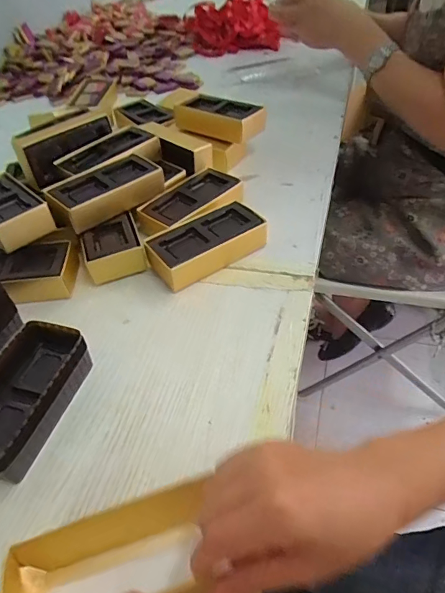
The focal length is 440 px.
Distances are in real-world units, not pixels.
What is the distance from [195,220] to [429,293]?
0.550 metres

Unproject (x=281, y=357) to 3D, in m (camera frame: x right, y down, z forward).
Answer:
(0.049, 0.051, 0.370)

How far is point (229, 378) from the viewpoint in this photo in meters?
0.360

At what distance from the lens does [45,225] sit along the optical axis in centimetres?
44.2

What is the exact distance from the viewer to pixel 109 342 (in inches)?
15.54

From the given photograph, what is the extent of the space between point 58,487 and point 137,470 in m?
0.056

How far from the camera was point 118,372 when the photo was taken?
373mm

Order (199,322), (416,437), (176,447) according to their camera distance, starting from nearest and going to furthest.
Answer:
(416,437) → (176,447) → (199,322)

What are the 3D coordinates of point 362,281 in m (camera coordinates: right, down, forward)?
(0.261, -0.028, 0.826)

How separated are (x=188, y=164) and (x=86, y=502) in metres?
0.382

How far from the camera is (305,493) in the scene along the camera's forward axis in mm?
214

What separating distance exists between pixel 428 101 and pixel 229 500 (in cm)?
68.5

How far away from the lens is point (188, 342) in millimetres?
386

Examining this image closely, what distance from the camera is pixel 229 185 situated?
0.509 meters

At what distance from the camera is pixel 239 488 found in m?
0.221

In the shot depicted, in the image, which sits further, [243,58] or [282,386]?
[243,58]

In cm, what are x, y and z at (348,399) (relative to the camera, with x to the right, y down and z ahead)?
(31.9, 26.1, 112.4)

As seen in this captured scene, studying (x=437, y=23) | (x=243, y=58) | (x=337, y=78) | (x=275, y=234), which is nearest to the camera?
(x=275, y=234)

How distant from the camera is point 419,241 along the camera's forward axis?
0.757 meters

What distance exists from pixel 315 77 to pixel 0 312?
2.179 ft

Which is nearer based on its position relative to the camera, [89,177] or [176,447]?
[176,447]

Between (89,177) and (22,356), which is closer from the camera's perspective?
(22,356)

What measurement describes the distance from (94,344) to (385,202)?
0.617m
